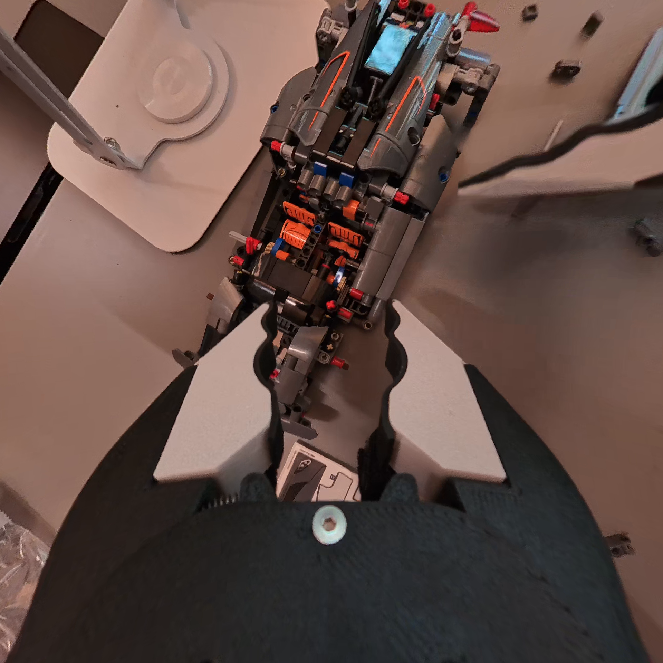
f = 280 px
Input: Which would the camera see as farther away: the spot at pixel (108, 181) or the spot at pixel (418, 163)?
Output: the spot at pixel (108, 181)
Input: Depth reading at the spot at pixel (277, 155)?
Output: 6.9 in
Input: Estimate the camera's range to the spot at pixel (535, 293).
Output: 7.6 in
